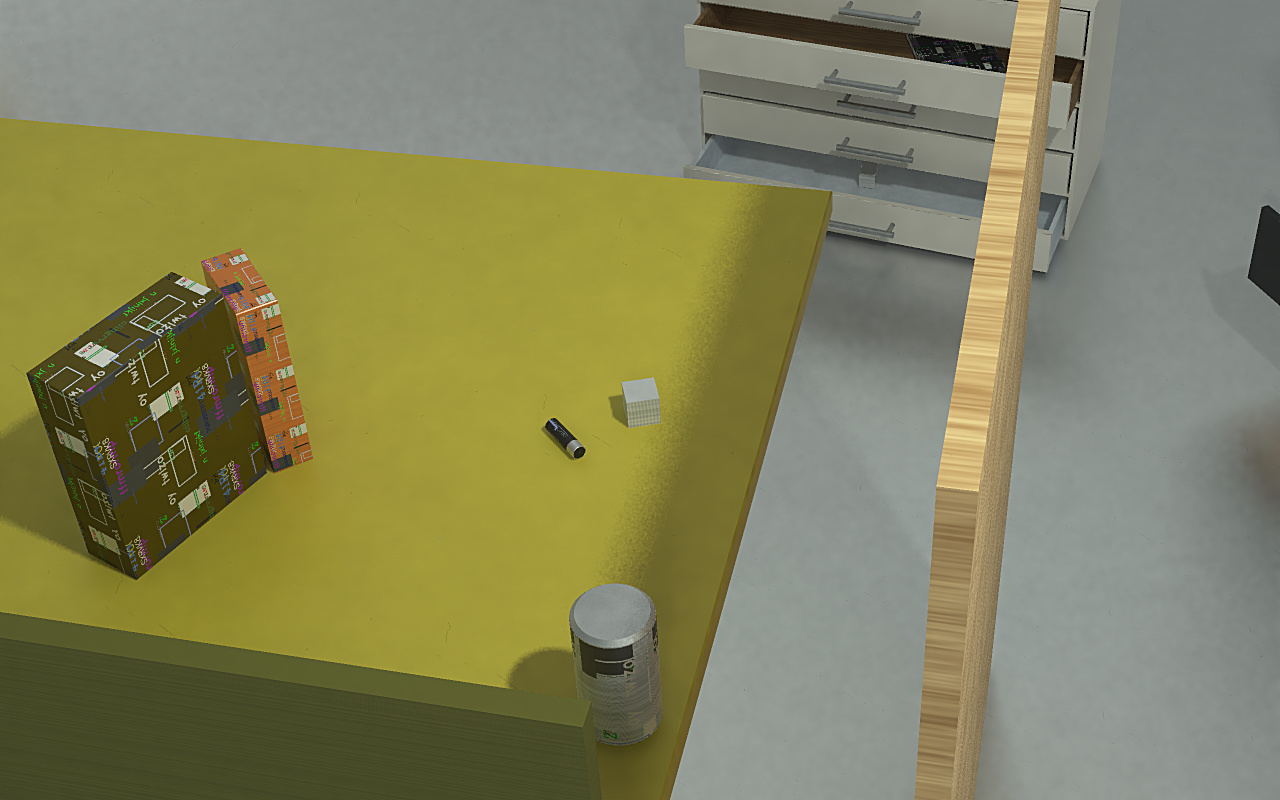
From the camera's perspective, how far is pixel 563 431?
1715mm

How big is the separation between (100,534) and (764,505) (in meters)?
1.29

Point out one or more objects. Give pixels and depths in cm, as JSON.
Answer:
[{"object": "cube", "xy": [641, 402], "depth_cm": 171.8}, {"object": "box", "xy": [262, 358], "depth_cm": 163.2}]

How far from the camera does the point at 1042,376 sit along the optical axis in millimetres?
2903

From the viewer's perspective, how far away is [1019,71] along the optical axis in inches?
45.99

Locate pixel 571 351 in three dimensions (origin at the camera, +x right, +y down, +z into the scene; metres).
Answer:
(-0.068, -0.048, 1.828)

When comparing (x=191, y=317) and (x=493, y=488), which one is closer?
(x=191, y=317)

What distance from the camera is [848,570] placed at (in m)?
2.60

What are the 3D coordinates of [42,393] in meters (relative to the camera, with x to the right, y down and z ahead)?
(-0.490, -0.005, 1.513)

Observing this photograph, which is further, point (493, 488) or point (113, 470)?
point (493, 488)

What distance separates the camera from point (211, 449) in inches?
64.45

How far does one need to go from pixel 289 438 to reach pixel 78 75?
235.9 cm

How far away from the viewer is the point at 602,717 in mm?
1424

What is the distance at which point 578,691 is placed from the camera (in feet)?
4.70

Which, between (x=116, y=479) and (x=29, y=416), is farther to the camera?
(x=29, y=416)

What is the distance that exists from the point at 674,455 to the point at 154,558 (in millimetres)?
474

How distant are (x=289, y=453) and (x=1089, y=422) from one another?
59.02 inches

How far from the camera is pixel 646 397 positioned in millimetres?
1720
